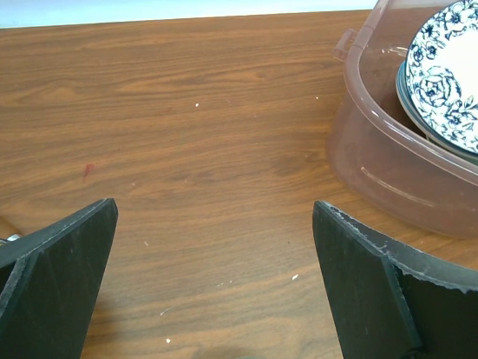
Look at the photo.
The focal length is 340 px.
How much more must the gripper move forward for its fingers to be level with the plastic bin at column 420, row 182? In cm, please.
13.3

